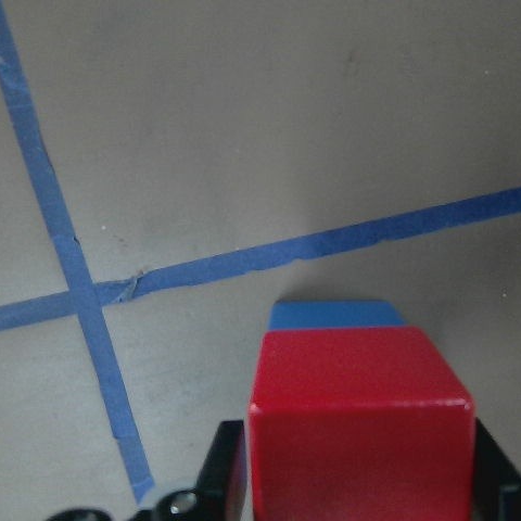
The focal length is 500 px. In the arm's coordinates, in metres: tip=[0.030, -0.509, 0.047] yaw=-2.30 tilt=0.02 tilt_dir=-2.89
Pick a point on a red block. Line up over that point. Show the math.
Red block: pixel (359, 435)
Spot straight below the gripper: (336, 383)
Offset right in the picture: about -0.001 m
Offset up in the picture: about 0.025 m, after correcting for the viewing angle (in raw pixels, the point is below the landing spot)
Picture right, in the arm's axes = (cos(yaw), sin(yaw)) = (cos(-2.30), sin(-2.30)) = (-0.666, -0.746)
Picture up, in the arm's axes = (-sin(yaw), cos(yaw)) = (0.746, -0.666)
Move = offset right * picture right + offset up * picture up = -0.001 * (-0.666, -0.746) + 0.025 * (0.746, -0.666) = (0.019, -0.016) m
New position = tip + move = (0.030, -0.509) + (0.019, -0.016) = (0.049, -0.525) m
Length of the move = sqrt(0.019^2 + (-0.016)^2) = 0.025 m
Lined up already (within 0.02 m)? 0.025 >= 0.02, so no
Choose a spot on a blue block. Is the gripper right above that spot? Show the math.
Blue block: pixel (335, 314)
Spot straight below the gripper: (336, 383)
Offset right in the picture: about 0.000 m
Offset up in the picture: about 0.033 m
Picture right, in the arm's axes = (cos(yaw), sin(yaw)) = (cos(-2.30), sin(-2.30)) = (-0.666, -0.746)
Picture up, in the arm's axes = (-sin(yaw), cos(yaw)) = (0.746, -0.666)
Move = offset right * picture right + offset up * picture up = 0.000 * (-0.666, -0.746) + 0.033 * (0.746, -0.666) = (0.025, -0.022) m
New position = tip + move = (0.030, -0.509) + (0.025, -0.022) = (0.055, -0.531) m
Length of the move = sqrt(0.025^2 + (-0.022)^2) = 0.033 m
Lined up (within 0.02 m)? 0.033 >= 0.02, so no
